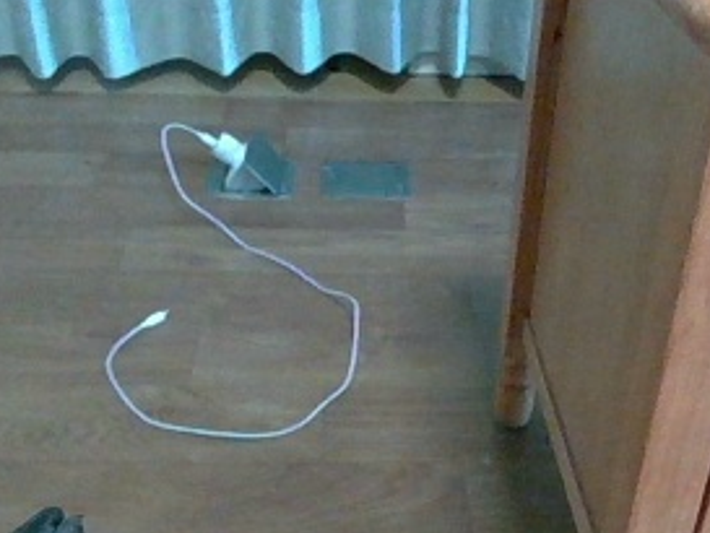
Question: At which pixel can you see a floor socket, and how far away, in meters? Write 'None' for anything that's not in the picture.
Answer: column 256, row 172, 1.45 meters

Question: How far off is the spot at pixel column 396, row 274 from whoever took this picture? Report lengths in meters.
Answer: Around 1.24 meters

